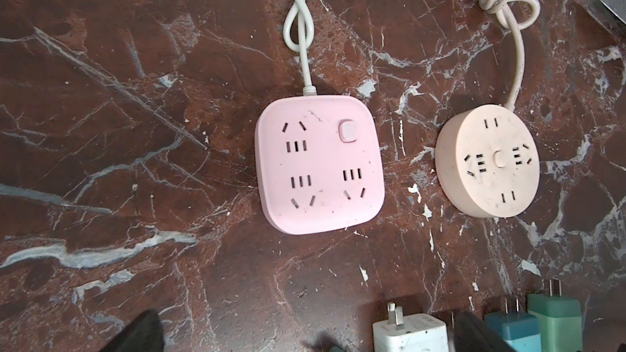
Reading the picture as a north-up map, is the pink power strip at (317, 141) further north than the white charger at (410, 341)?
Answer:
yes
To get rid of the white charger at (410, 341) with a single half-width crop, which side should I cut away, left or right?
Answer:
right
